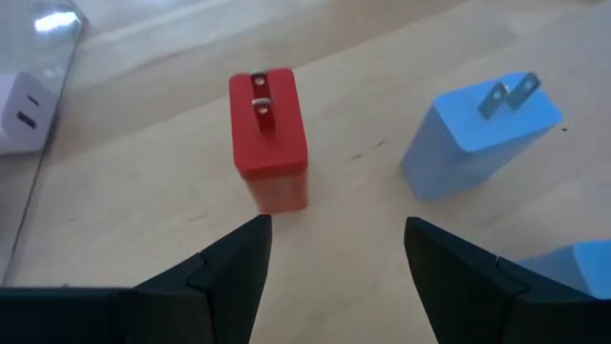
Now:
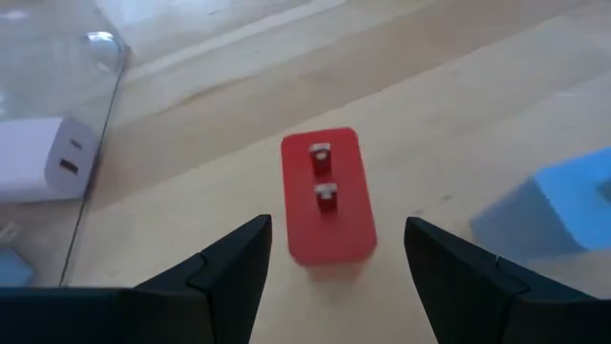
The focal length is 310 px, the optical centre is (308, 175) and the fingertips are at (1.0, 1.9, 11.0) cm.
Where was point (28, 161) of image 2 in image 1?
out of view
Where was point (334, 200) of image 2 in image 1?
[271, 120]
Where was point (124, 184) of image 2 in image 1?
[84, 141]
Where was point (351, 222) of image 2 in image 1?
[287, 139]
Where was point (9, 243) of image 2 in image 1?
out of view
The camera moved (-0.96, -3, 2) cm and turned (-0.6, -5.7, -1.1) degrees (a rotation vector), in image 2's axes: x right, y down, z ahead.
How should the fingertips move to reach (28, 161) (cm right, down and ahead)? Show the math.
Same point in image 1: out of view, so can't triangulate
Estimated depth ≈ 14.8 cm
Right of the camera ≈ -13.6 cm
Down from the camera ≈ -0.6 cm
Offset = (right, down, depth) − fingertips = (-13.6, -0.6, 14.8) − (1.0, 1.9, 11.0) = (-14.6, -2.5, 3.8) cm
If I closed now, would that point be between the fingertips? no
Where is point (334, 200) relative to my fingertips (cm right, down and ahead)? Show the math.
Same point in image 1: (271, 120)
Lens distortion: small
Corrected for the turn = (271, 120) rotated by (0.6, 5.7, 1.1) degrees = (303, 117)
Shift in y = 117 − 200 = -83 px
Pixels from centre = 117 − 175 = -58 px
Depth = (focal length × move down − pixels from centre × move ahead) ÷ shift = (310 × (-3) − (-58) × 2) ÷ (-83) = (-930 − (-116)) ÷ (-83) = -814 ÷ (-83) = 9.8 cm
Right of the camera = (x − centre x) × depth ÷ focal length = (334 − 308) × 9.8 ÷ 310 = 0.8 cm
Down from the camera = (y − centre y) × depth ÷ focal length = (200 − 175) × 9.8 ÷ 310 = 0.8 cm
Offset = (right, down, depth) − fingertips = (0.8, 0.8, 9.8) − (1.0, 1.9, 11.0) = (-0.2, -1.1, -1.2) cm
If I closed now, would that point be between the fingertips? maybe
